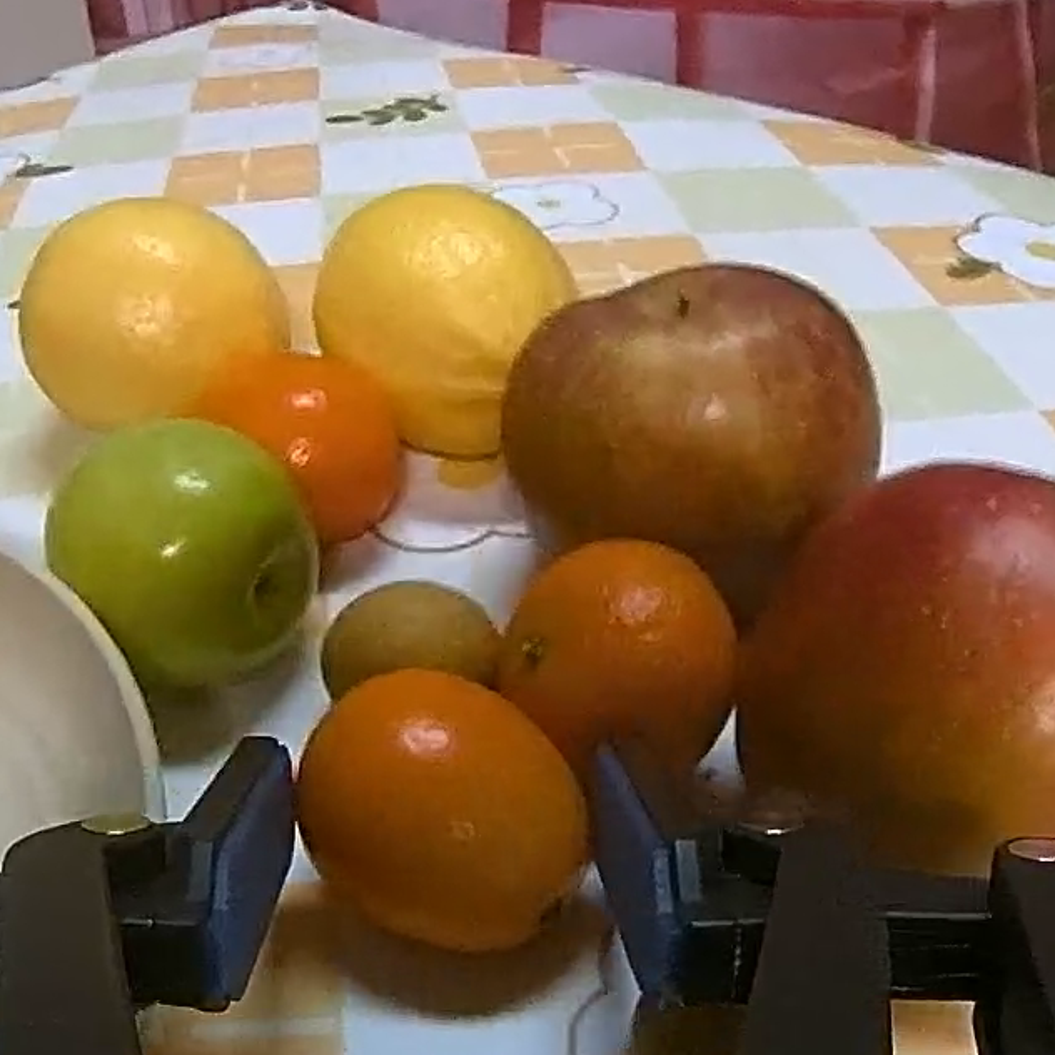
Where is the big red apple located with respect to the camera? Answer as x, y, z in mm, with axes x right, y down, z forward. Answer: (63, 20, 135)
